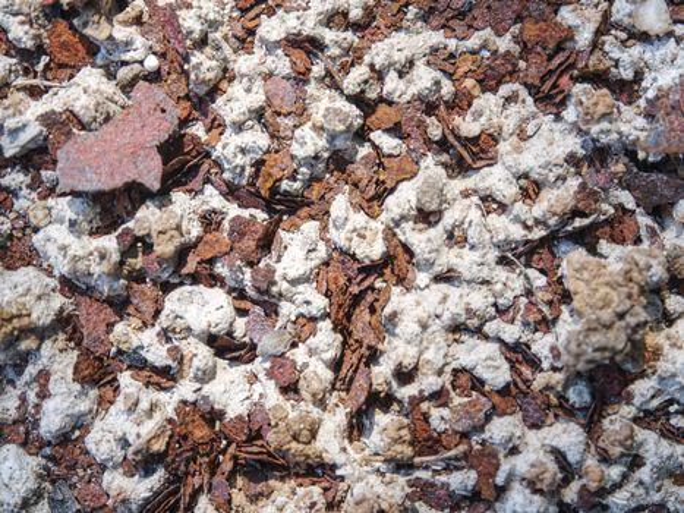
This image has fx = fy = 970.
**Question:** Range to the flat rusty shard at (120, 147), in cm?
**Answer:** From the lens, the flat rusty shard at (120, 147) is about 20.6 cm away.

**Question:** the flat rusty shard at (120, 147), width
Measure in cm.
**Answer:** The flat rusty shard at (120, 147) has a width of 1.7 cm.

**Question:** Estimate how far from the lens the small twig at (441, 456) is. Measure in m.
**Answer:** The small twig at (441, 456) appears at a camera distance of 0.203 m.

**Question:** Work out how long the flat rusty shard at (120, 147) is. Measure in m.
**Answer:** End to end, the flat rusty shard at (120, 147) spans about 0.031 m.

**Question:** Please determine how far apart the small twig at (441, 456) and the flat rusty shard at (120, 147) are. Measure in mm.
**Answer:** distance from the small twig at (441, 456) to the flat rusty shard at (120, 147) is roughly 94 mm

